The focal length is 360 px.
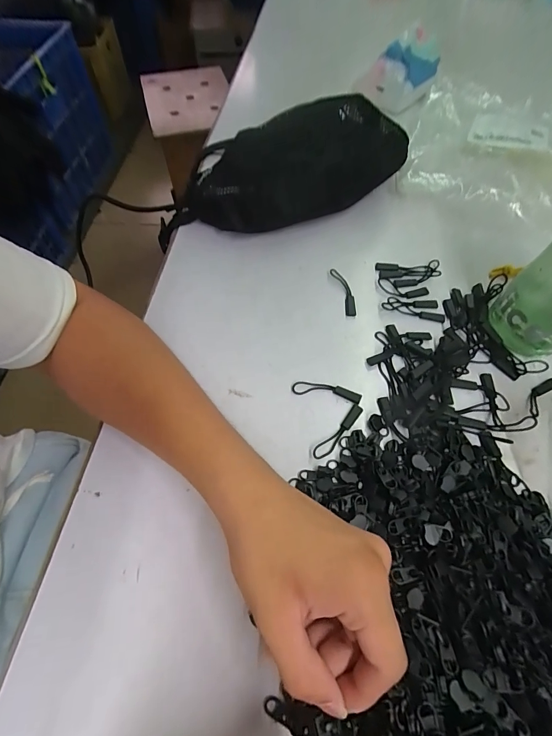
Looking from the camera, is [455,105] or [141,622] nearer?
[141,622]

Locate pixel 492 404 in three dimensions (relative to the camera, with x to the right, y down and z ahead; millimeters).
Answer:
(190, 32, 319)

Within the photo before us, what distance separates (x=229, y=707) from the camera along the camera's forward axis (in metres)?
0.219

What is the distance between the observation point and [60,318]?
0.861ft

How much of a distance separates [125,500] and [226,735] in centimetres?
15.6

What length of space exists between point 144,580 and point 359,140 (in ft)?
1.499

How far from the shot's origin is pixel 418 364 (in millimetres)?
335

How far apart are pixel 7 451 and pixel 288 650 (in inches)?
12.63

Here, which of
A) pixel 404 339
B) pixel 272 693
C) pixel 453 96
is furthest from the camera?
pixel 453 96

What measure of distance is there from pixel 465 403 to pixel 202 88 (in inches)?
48.61

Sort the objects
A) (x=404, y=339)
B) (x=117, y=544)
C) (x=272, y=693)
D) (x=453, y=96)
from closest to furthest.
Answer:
(x=272, y=693)
(x=117, y=544)
(x=404, y=339)
(x=453, y=96)

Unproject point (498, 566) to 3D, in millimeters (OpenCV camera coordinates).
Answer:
(151, 135, 247)

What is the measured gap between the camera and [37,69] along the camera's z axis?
3.984 feet

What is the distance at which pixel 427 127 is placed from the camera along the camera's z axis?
1.720ft

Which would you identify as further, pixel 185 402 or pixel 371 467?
pixel 371 467

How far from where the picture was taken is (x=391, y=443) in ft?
0.981

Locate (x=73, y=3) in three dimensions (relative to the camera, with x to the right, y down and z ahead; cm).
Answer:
(-83.2, -149.9, 149.4)

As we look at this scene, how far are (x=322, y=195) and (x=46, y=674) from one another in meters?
0.463

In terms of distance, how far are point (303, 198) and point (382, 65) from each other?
0.319 m

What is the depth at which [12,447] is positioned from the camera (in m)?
0.350

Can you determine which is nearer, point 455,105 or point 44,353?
point 44,353

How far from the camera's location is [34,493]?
0.336m

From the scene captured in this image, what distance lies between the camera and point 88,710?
0.719 ft
